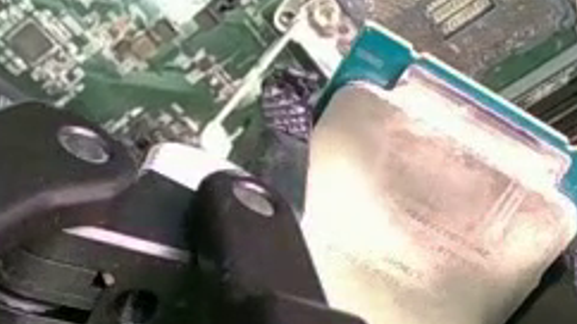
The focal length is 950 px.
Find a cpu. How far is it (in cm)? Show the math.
Pixel: (447, 229)
Endpoints: (309, 152), (532, 290)
Apparent size = √((532 - 309)² + (290 - 152)²) = 262 px
Actual size ≈ 4.2 cm
Distance = focal length · actual size / apparent size = 950 · 4.2 / 262 = 15.2 cm
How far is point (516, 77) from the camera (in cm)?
31.4
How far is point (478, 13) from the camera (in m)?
0.30
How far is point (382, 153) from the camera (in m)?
0.14
